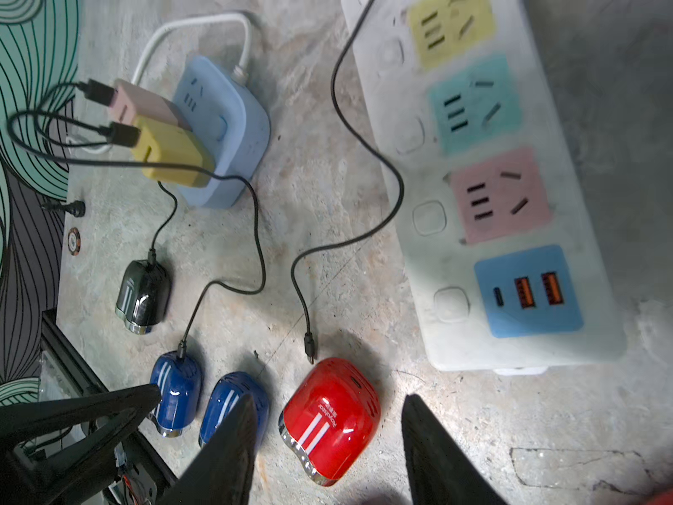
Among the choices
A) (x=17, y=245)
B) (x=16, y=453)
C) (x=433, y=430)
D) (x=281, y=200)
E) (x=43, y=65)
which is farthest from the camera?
(x=17, y=245)

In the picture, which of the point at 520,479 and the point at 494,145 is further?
the point at 520,479

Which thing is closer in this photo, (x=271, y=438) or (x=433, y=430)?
(x=433, y=430)

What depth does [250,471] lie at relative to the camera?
0.09 meters

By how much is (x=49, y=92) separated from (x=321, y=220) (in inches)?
19.87

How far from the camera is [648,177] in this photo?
0.13 metres

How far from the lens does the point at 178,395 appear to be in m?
0.27

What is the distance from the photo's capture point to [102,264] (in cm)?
37.7

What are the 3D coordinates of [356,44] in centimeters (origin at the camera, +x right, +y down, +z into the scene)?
(1.1, -10.9, 16.0)

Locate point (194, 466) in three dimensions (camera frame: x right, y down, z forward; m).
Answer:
(-0.033, 0.047, 0.065)

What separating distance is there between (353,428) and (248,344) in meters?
0.12

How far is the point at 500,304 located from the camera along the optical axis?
133mm

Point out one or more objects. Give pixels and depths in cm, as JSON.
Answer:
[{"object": "blue shaver", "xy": [176, 398], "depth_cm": 26.4}, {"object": "blue cube socket", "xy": [228, 127], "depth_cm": 21.0}, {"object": "black shaver", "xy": [142, 296], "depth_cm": 28.4}, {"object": "white power strip", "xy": [481, 197], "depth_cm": 13.5}, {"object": "marble floor", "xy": [324, 173], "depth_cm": 20.5}, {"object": "red shaver", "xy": [330, 419], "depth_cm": 17.9}]

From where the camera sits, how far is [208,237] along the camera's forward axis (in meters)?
0.27

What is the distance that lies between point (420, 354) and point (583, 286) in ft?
0.29

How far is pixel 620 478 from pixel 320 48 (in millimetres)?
284

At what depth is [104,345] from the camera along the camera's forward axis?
1.252ft

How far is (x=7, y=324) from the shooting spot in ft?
1.46
